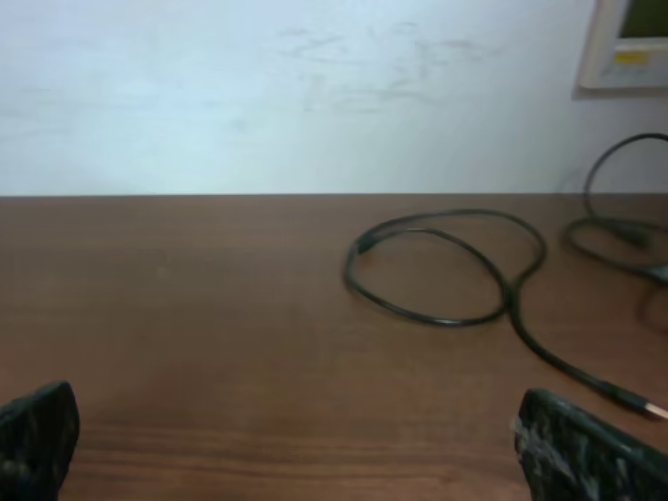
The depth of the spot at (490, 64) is 552 mm.
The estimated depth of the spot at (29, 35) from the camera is 510 mm.
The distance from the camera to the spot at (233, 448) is 280 mm.
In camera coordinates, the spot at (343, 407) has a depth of 312 mm.
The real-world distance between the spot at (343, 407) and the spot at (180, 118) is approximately 431 mm.
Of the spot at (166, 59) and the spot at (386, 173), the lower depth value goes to the spot at (166, 59).
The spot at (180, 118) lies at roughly 570 mm from the camera.
